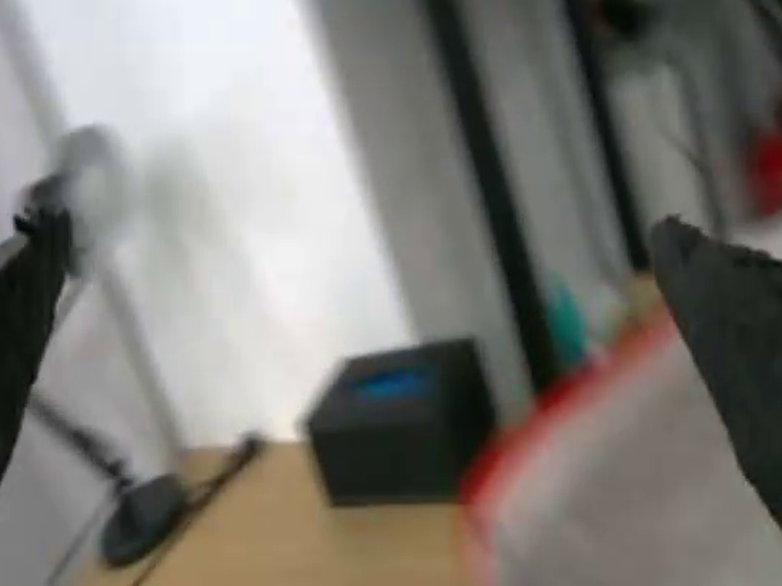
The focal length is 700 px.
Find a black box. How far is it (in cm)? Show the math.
Location: (401, 423)
Edges: (312, 446), (493, 411)
Size in the image = sqrt((493 - 312)**2 + (446 - 411)**2) = 184 px
Physical size ~ 22.0 cm
Depth = focal length * physical size / size in the image = 700 * 22.0 / 184 = 83.7 cm
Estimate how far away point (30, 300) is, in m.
0.108
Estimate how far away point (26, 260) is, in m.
0.108
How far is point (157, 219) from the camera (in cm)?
111.3
